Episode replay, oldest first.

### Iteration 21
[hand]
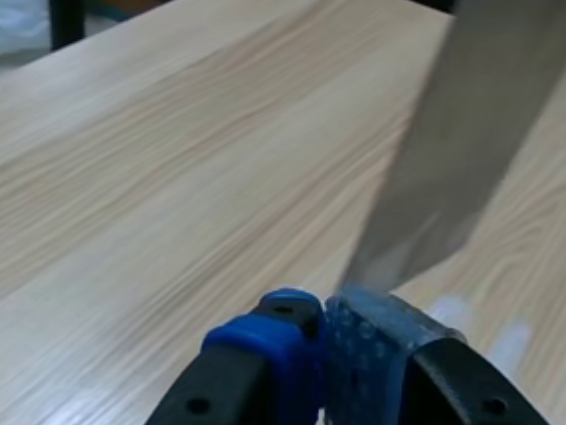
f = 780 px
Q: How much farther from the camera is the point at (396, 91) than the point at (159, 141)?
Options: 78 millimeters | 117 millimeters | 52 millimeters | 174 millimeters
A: 78 millimeters
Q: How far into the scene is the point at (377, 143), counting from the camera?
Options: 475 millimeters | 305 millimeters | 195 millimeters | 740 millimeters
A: 475 millimeters
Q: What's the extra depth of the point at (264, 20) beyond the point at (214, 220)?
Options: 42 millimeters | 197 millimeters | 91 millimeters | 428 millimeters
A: 197 millimeters

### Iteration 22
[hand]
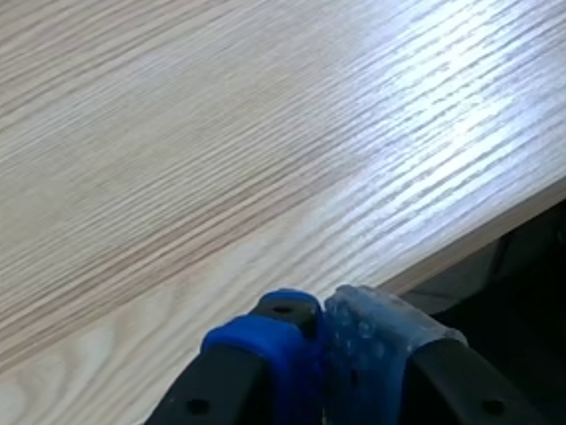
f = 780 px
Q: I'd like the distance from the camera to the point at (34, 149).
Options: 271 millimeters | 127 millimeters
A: 271 millimeters
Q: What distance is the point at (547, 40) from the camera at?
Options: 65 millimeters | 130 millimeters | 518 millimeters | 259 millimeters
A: 259 millimeters
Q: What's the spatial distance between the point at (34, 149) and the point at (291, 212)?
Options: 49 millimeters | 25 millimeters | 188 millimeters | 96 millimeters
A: 96 millimeters

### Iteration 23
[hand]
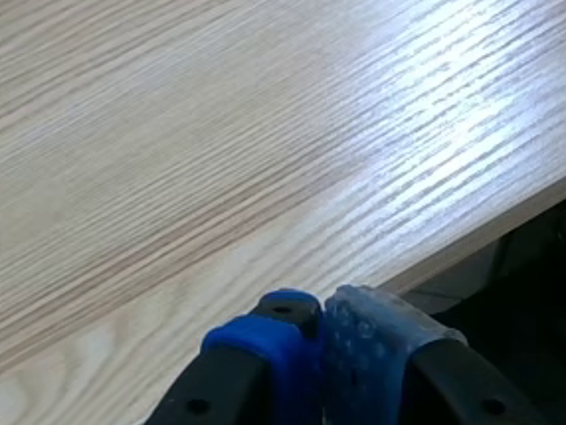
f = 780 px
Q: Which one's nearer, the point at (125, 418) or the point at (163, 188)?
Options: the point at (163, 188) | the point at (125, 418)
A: the point at (125, 418)

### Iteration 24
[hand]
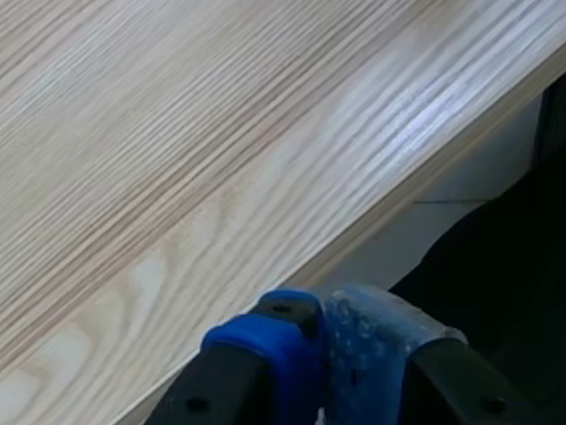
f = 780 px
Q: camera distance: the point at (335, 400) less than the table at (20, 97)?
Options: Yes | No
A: Yes
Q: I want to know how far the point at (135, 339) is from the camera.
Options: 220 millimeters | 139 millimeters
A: 220 millimeters
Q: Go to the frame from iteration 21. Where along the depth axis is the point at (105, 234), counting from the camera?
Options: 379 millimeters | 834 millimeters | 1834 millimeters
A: 379 millimeters
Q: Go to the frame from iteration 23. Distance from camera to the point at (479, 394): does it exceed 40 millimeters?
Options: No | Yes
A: Yes
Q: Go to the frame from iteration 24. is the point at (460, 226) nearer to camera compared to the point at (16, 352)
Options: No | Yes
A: No
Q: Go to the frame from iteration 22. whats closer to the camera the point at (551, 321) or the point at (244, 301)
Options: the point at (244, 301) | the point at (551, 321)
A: the point at (244, 301)
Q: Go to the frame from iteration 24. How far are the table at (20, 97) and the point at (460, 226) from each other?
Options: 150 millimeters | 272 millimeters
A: 272 millimeters
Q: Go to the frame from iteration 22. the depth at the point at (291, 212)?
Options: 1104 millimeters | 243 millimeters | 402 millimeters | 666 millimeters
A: 243 millimeters
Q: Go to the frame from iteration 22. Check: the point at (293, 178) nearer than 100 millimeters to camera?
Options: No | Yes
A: No
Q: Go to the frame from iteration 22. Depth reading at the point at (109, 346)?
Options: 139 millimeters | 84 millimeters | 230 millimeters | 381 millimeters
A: 230 millimeters
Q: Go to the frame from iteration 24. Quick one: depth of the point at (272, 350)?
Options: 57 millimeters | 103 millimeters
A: 103 millimeters
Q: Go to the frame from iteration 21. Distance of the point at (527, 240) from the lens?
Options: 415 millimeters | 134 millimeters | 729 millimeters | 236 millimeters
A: 415 millimeters
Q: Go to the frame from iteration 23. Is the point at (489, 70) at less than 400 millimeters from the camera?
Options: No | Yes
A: Yes
